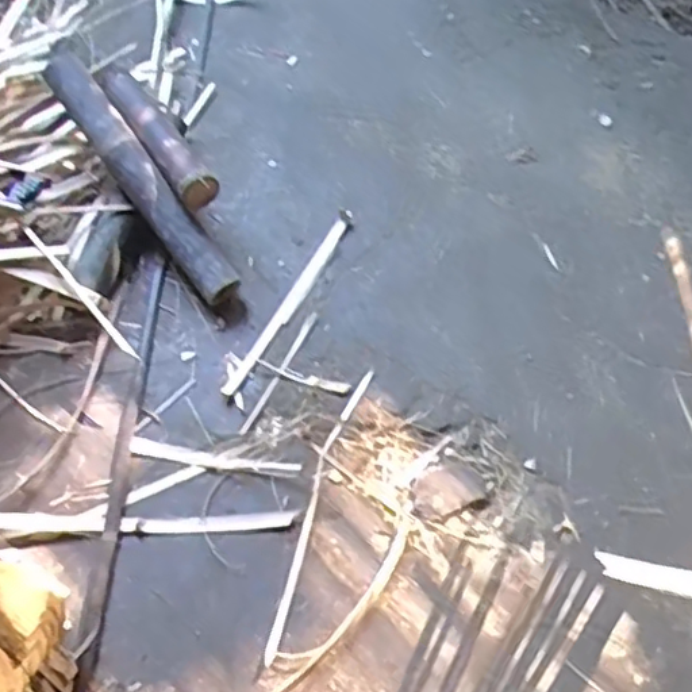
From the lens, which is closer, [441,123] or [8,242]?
[8,242]

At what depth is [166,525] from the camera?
1.238m

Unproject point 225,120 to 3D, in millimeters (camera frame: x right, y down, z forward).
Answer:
(-255, -474, 1692)

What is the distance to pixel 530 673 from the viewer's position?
1.148 meters

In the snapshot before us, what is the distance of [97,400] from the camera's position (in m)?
1.343

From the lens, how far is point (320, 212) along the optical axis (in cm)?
159.5

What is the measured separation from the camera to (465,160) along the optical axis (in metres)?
1.655

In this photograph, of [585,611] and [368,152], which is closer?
[585,611]

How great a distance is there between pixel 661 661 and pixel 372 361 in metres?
0.640

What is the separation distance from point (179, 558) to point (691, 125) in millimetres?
1363

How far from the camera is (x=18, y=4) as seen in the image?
1.942 m

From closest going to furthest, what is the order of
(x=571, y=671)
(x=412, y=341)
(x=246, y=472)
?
1. (x=571, y=671)
2. (x=246, y=472)
3. (x=412, y=341)

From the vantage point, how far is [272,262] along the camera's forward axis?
4.919 feet

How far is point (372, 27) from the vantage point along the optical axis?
1.859 m

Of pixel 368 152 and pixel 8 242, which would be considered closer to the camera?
pixel 8 242

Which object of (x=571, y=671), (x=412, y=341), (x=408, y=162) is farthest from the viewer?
(x=408, y=162)

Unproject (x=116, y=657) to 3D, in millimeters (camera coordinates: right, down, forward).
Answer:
(-324, 441, 1128)

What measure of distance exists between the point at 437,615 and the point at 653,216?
2.936 feet

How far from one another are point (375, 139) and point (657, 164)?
58.5 centimetres

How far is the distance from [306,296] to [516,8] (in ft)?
3.146

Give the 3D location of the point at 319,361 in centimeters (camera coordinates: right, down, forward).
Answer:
(-4.6, 2.7, 141.2)

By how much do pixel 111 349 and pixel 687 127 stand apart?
1.268m

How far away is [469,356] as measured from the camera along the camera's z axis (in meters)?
1.420
